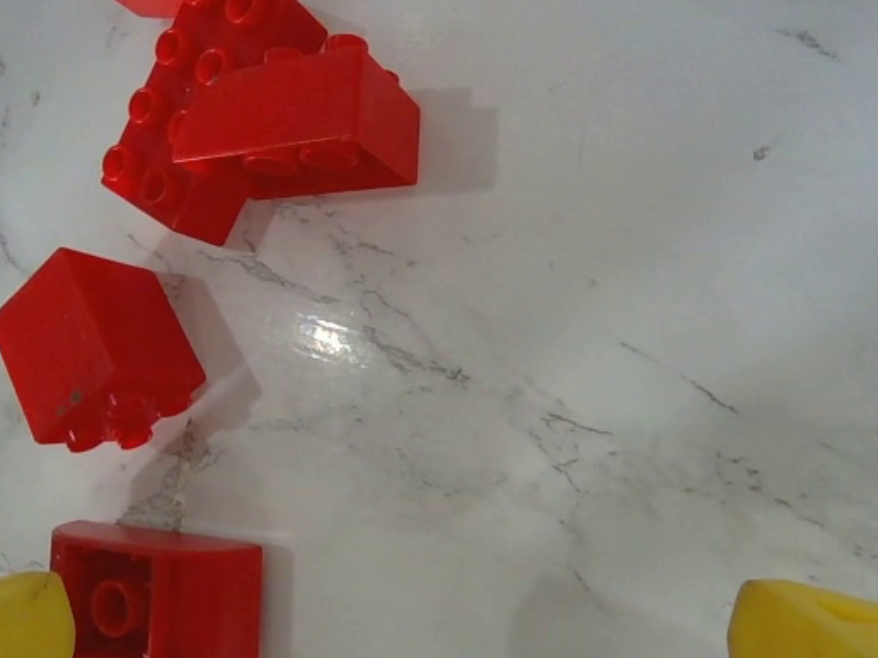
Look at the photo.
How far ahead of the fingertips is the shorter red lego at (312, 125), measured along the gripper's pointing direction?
Around 0.073 m forward.
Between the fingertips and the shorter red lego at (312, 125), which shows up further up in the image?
The shorter red lego at (312, 125) is further up in the image.
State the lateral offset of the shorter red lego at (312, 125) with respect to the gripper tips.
Around 0.018 m to the left.
